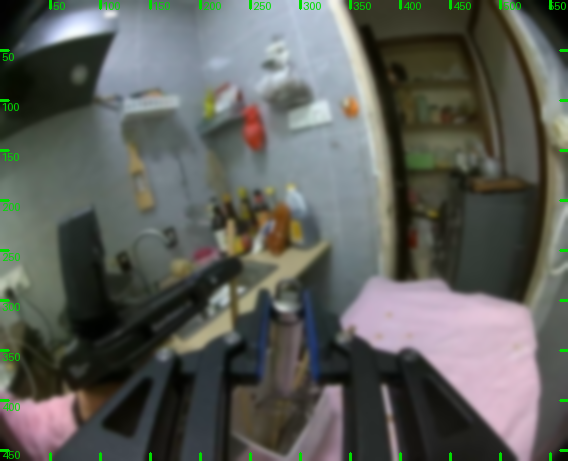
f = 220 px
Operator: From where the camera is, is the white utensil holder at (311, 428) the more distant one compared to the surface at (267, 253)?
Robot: no
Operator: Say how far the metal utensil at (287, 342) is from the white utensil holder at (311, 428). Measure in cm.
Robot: 16.6cm
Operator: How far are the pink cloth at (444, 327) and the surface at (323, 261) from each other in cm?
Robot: 63.6cm
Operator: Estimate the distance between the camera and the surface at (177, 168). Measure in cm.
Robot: 89.7cm
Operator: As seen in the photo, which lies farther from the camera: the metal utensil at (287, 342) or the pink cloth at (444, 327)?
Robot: the pink cloth
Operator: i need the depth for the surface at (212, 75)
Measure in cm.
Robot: 90.5cm
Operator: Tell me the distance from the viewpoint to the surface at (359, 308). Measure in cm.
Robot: 47.4cm
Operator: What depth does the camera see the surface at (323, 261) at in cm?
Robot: 95.1cm
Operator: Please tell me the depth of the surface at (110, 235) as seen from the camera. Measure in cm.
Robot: 66.4cm
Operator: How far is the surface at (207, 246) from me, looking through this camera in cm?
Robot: 103.2cm
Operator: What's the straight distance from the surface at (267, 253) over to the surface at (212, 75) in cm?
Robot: 95.7cm
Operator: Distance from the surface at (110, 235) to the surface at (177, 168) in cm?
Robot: 42.4cm
